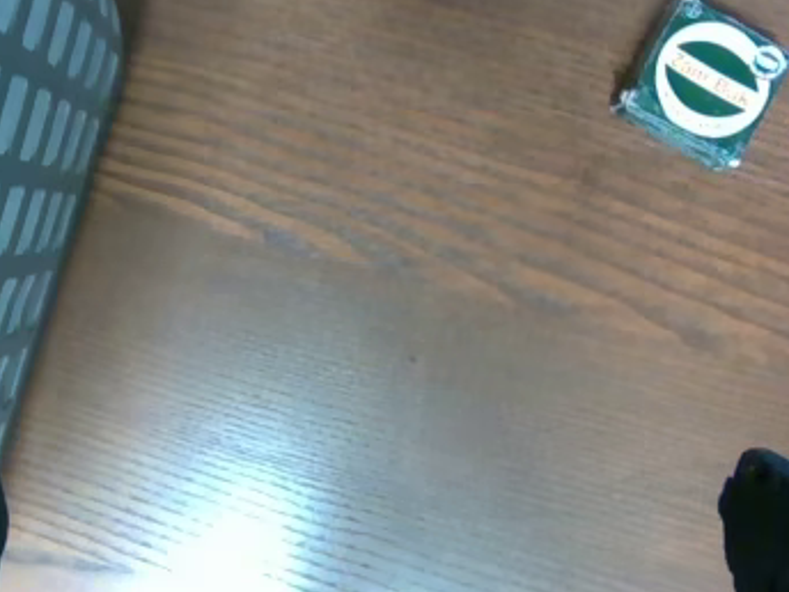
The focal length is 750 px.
From the lens, the green-and-white round label is about 35.7 centimeters away.
The green-and-white round label has a width of 5.6 centimeters.
